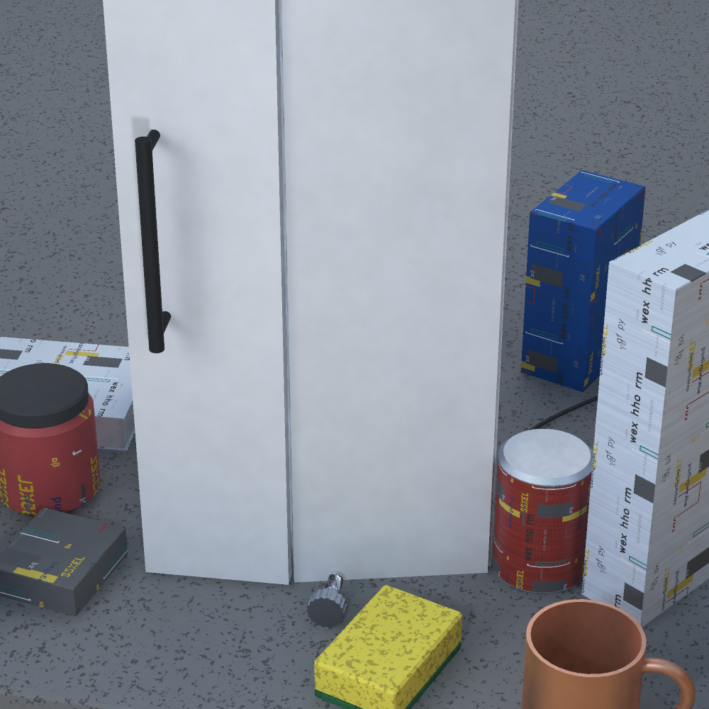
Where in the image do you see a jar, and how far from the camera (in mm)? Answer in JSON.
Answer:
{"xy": [47, 439], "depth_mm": 1458}

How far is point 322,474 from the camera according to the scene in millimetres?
1379

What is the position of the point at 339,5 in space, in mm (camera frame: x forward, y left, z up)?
(1186, 9, 226)

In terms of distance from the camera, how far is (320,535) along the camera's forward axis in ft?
4.62

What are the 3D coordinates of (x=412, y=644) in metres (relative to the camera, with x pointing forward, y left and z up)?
(1.316, -0.042, -0.208)

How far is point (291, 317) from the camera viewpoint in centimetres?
130.5

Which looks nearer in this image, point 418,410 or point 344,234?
point 344,234

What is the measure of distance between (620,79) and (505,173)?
1.07 m

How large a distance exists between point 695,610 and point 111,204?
86.6 cm

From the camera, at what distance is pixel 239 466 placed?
1.37 m

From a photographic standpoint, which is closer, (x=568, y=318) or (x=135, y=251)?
(x=135, y=251)

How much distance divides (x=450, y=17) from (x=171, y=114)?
197mm

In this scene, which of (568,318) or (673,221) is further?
(673,221)

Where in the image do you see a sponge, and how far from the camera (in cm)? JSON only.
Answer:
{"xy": [388, 652], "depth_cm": 130.8}

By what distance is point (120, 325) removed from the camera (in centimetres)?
176.8

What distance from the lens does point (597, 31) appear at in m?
2.42

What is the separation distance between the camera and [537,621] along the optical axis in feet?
4.15

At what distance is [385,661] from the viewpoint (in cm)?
129.9

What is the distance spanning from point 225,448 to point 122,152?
9.68 inches
